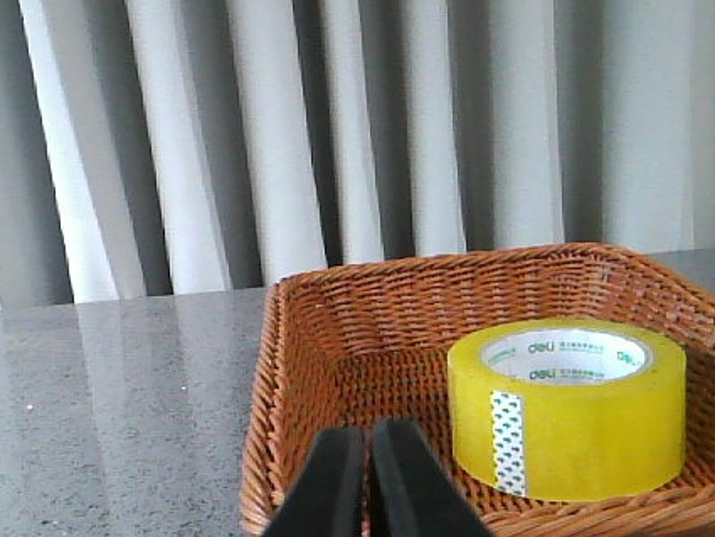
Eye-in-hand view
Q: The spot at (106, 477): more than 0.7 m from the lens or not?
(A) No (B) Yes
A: A
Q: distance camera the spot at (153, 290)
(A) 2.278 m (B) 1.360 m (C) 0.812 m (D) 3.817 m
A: C
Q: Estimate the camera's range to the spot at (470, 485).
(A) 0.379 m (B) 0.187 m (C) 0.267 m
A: A
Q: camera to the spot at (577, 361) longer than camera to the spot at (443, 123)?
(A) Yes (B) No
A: B
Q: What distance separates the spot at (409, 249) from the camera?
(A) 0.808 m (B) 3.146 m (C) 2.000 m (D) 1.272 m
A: A
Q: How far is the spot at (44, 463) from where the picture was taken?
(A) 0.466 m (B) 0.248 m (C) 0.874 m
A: A
